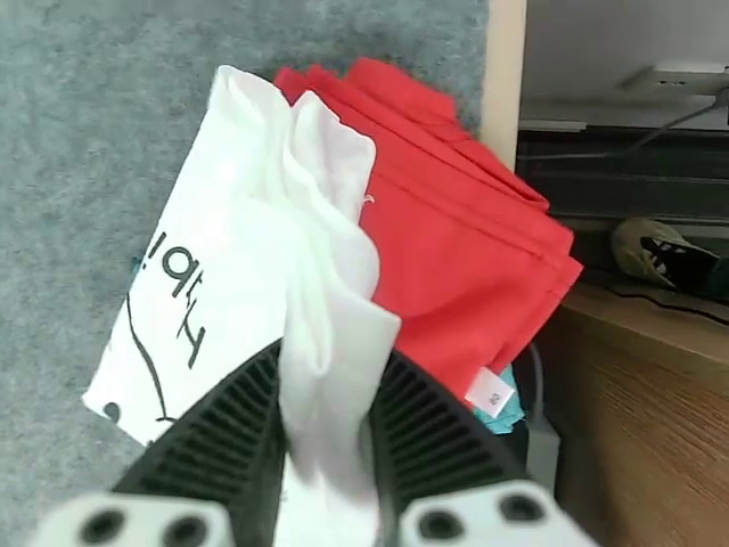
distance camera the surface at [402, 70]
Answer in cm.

25.4 centimeters

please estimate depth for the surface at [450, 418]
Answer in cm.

9.9 centimeters

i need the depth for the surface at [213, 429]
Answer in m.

0.096 meters

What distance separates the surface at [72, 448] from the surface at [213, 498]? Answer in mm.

266 millimeters

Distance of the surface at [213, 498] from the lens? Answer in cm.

8.2 centimeters

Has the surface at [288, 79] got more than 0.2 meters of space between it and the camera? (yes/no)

yes

